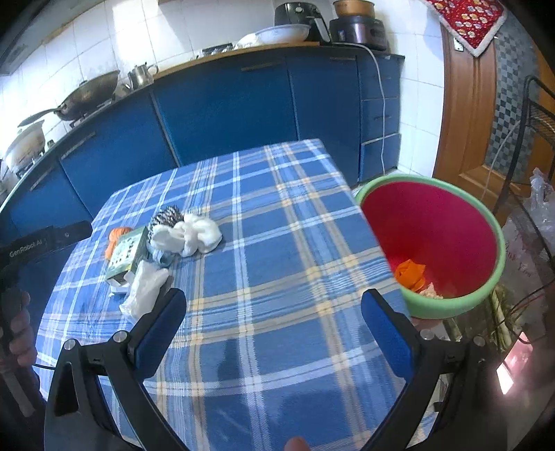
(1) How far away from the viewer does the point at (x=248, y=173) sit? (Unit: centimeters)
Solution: ~36.0 cm.
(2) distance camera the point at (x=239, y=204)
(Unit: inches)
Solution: ~11.7 in.
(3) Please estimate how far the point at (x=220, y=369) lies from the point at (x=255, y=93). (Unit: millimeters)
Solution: ~746 mm.
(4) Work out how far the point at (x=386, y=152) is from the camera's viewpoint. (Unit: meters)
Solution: ~1.113 m.
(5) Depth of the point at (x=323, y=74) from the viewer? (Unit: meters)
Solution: ~0.672 m.
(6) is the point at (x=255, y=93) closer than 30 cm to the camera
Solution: No.
